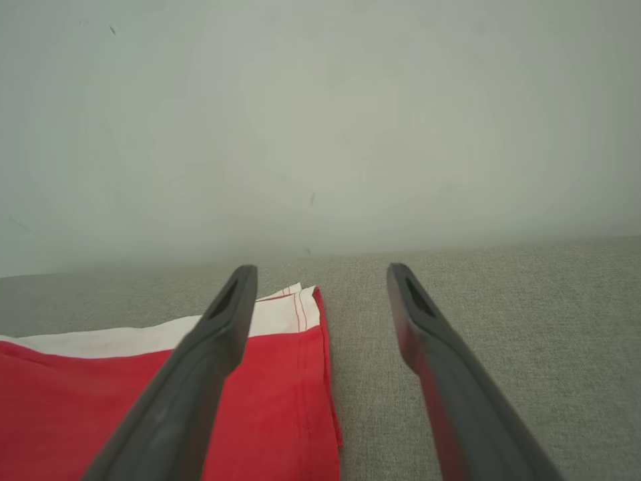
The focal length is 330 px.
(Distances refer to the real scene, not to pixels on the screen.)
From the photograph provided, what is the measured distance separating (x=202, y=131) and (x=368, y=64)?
0.663ft

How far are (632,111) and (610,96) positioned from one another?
31 millimetres

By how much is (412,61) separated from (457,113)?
73 mm

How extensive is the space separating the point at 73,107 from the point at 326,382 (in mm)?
440

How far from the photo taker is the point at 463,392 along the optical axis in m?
0.064

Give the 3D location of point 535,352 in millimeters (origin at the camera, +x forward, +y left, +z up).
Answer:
(190, -129, -67)

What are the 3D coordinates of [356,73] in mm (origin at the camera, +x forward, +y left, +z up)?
(336, -37, 172)

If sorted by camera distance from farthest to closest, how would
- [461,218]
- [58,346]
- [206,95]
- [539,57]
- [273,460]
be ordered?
[461,218]
[206,95]
[539,57]
[58,346]
[273,460]

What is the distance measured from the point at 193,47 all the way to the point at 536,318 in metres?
0.390

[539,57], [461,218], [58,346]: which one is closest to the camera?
[58,346]

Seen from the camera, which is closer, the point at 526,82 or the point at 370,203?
the point at 526,82

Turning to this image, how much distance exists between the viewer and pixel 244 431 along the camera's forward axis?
0.179 m

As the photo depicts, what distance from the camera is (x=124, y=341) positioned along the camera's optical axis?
24.1 cm

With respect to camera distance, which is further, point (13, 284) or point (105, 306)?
point (13, 284)

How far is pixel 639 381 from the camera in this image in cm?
16.9

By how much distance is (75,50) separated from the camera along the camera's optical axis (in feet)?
1.187

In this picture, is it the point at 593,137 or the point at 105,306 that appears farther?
the point at 593,137

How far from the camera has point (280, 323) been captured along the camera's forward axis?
23.5 centimetres

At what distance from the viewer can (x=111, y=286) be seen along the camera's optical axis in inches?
11.86

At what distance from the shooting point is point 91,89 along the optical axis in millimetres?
380

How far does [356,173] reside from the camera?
39.9 centimetres

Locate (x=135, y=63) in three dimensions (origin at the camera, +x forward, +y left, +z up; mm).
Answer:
(354, 199, 190)

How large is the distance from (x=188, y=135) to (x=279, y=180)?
0.117 m
